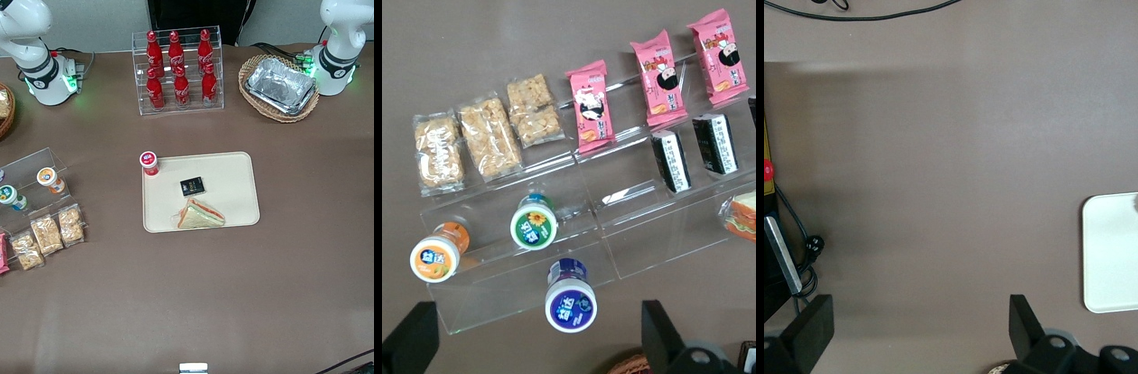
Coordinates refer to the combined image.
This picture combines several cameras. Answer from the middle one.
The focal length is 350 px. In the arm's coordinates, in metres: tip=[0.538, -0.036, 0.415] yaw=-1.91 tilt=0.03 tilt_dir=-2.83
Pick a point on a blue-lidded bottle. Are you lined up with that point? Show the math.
Blue-lidded bottle: pixel (570, 303)
Spot straight below the gripper: (554, 177)
Gap right in the picture ~ 0.016 m
Gap up in the picture ~ -0.103 m
Picture right, in the arm's axes = (cos(yaw), sin(yaw)) = (cos(-1.91), sin(-1.91)) = (-0.333, -0.943)
Picture up, in the arm's axes = (-sin(yaw), cos(yaw)) = (0.943, -0.333)
Move = gap right * picture right + gap up * picture up = 0.016 * (-0.333, -0.943) + (-0.103) * (0.943, -0.333) = (-0.102, 0.019) m
Goal = tip + move = (0.538, -0.036) + (-0.102, 0.019) = (0.436, -0.017) m
Distance to move = sqrt((-0.102)**2 + 0.019**2) = 0.104 m
Lined up (within 0.02 m)? 0.104 >= 0.02, so no
